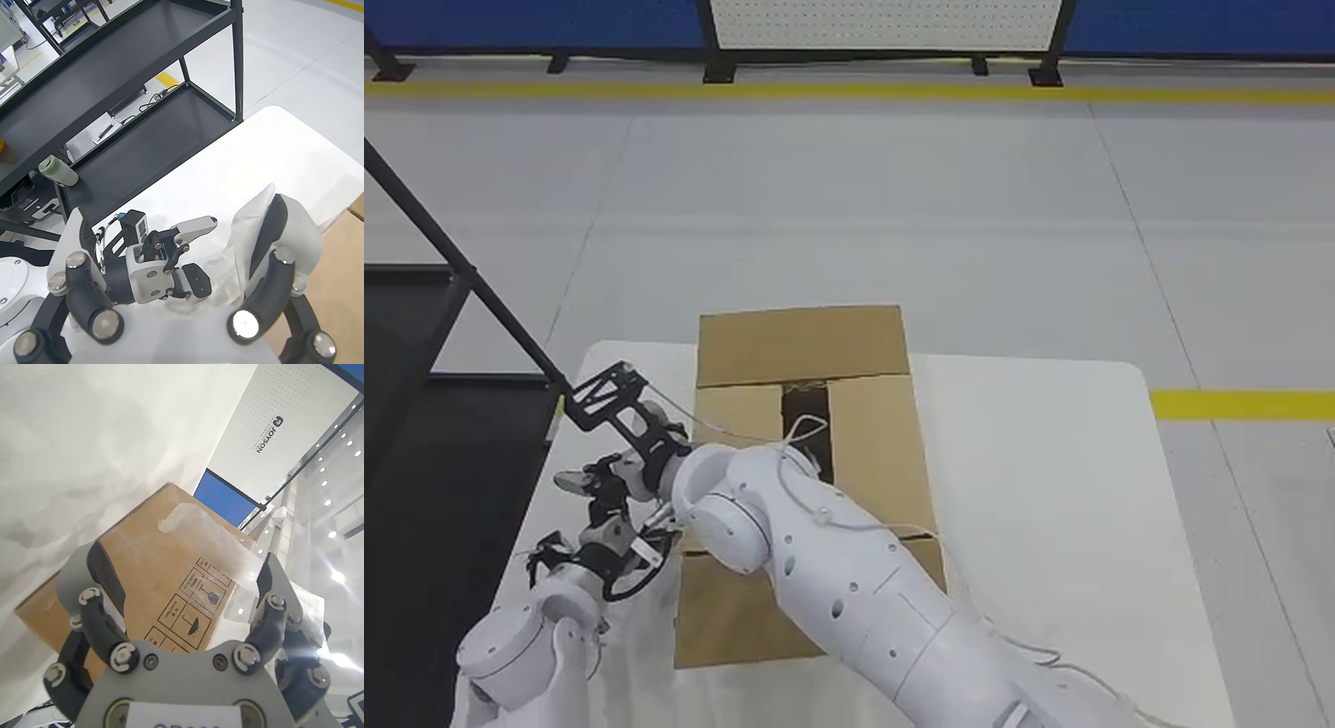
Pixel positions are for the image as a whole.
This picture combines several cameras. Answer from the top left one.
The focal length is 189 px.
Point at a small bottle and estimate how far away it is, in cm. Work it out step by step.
Location: (58, 170)
Endpoints: (53, 181), (65, 163)
Size in pixels = √((65 - 53)² + (181 - 163)²) = 22 px
Actual size ≈ 8.1 cm
Distance from the camera = focal length · actual size / size in pixels = 189 · 8.1 / 22 = 69.6 cm
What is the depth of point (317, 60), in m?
1.220
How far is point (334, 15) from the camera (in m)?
1.379
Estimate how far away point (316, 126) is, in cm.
103.6
